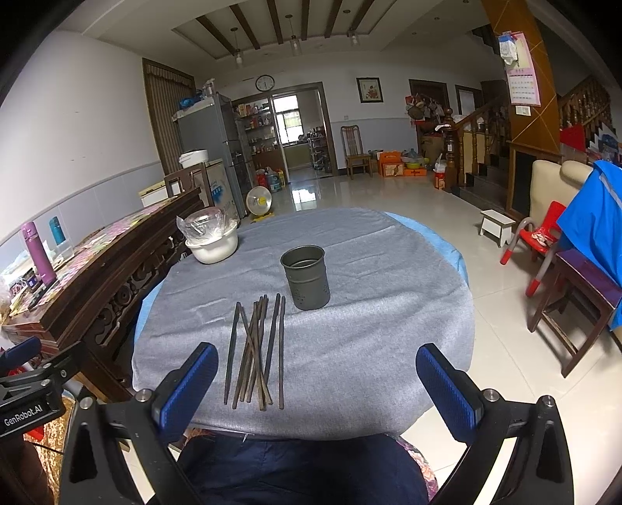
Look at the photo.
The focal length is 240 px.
From the image, the width of the metal cup seen at (306, 278) is estimated at 70 mm.
In this image, the depth of the metal cup seen at (306, 278) is roughly 409 mm.
